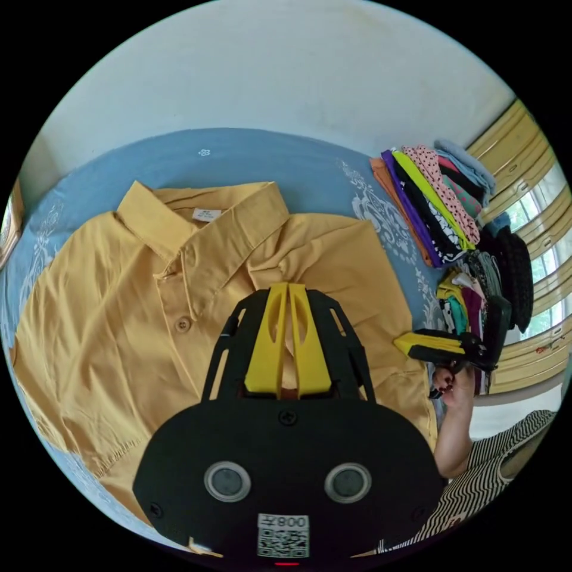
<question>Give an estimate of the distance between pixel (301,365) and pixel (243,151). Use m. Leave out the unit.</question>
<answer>0.401</answer>
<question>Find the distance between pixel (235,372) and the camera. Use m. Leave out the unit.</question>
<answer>0.066</answer>
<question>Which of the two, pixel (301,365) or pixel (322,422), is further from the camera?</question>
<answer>pixel (301,365)</answer>
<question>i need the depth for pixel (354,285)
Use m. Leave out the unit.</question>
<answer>0.247</answer>
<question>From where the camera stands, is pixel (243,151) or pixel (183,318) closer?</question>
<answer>pixel (183,318)</answer>
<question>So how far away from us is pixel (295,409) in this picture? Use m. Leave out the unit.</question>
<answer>0.049</answer>
